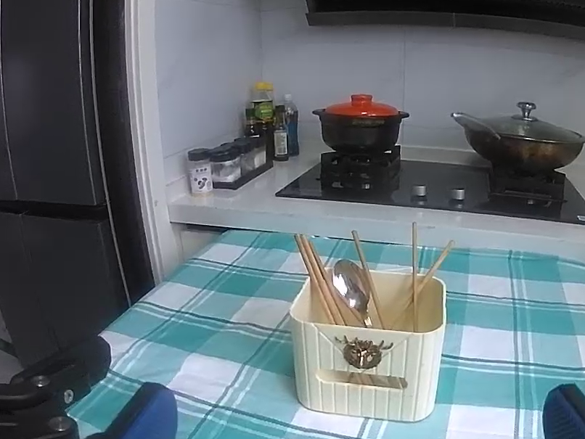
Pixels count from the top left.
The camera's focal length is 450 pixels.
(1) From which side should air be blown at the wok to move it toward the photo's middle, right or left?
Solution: right
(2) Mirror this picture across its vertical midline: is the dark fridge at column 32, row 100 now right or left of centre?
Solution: right
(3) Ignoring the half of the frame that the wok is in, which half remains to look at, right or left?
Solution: left
